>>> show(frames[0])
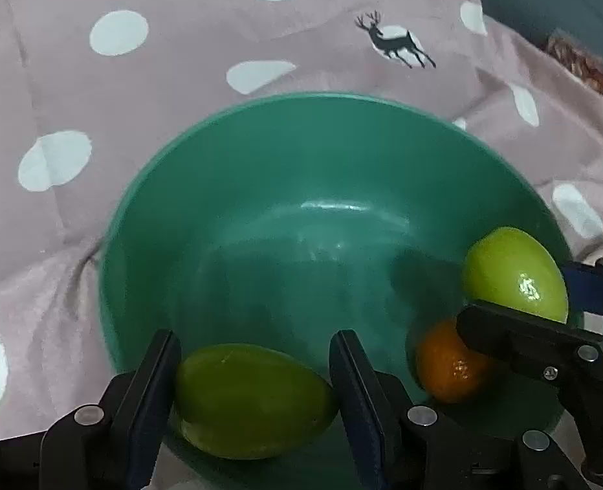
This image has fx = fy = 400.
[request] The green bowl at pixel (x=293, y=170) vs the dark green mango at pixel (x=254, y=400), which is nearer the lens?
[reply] the dark green mango
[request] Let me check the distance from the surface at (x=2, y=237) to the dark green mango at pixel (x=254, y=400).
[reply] 239 mm
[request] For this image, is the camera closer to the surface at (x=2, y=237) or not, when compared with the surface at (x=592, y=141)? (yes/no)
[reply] yes
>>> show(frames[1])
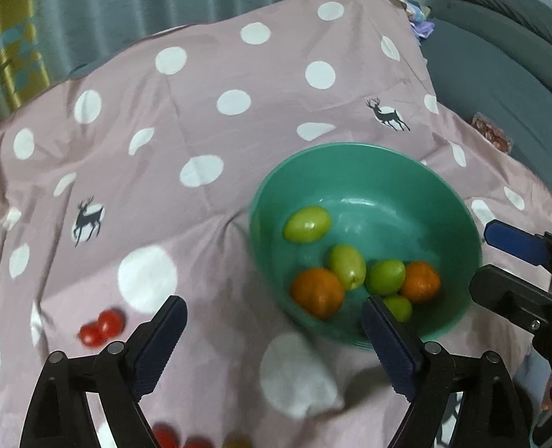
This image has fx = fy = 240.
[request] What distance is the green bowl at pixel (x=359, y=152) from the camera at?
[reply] 243 mm
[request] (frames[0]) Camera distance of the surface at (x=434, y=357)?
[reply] 176 mm
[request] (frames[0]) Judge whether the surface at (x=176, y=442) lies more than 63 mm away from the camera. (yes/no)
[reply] yes
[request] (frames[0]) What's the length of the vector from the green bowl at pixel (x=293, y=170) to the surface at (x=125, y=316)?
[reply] 134 mm
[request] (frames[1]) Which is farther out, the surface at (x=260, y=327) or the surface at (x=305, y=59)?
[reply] the surface at (x=305, y=59)
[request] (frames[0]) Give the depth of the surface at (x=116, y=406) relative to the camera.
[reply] 78 mm
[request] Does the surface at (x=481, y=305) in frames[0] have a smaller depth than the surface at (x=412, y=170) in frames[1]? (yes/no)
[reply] yes
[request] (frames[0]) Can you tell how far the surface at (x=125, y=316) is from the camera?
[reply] 137 mm
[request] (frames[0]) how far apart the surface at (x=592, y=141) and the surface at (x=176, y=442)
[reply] 574 mm
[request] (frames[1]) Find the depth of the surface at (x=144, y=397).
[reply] 154 mm
